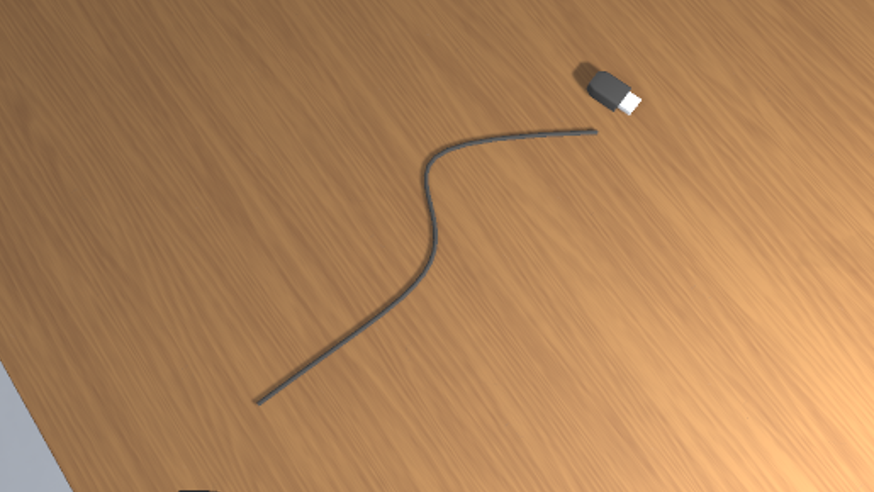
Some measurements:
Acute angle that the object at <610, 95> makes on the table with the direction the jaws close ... 38 degrees
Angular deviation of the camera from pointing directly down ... 12 degrees
